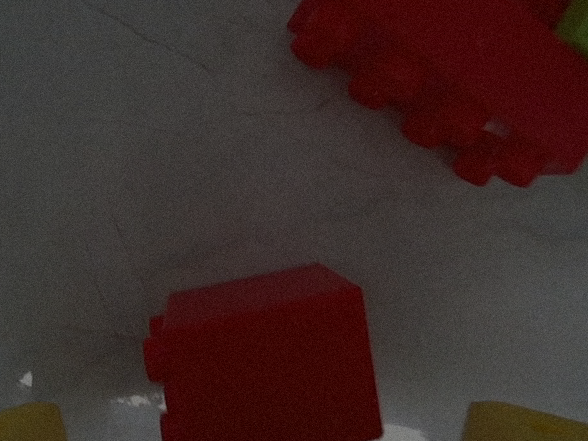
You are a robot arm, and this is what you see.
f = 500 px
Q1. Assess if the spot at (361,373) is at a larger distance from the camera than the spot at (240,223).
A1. No.

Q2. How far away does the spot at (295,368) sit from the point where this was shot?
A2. Approximately 9.2cm.

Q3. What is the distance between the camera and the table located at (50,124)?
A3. Approximately 11.0cm.

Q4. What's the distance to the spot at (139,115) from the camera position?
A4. Approximately 11.4cm.

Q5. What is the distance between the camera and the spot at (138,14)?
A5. Approximately 11.3cm.

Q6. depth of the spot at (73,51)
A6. Approximately 11.0cm.

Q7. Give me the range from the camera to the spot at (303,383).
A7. Approximately 9.3cm.

